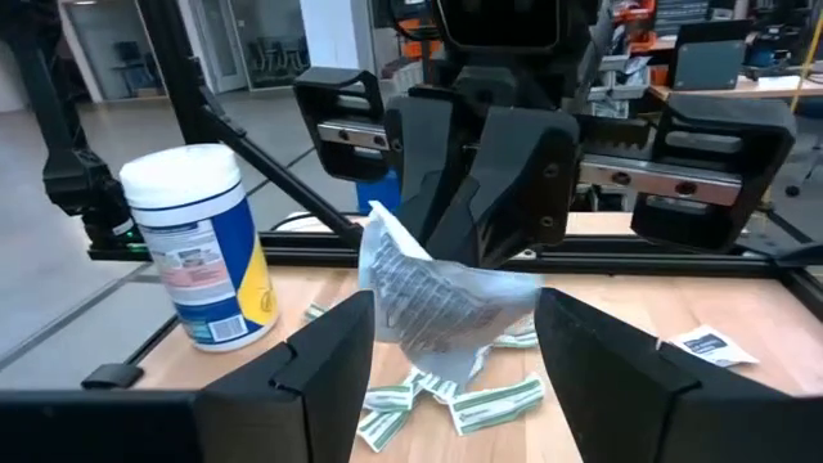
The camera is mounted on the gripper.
**How far off is the white packet at pixel <450, 304> from the hand's fingertips? Measure in millimetres. Leave out the unit.**
4

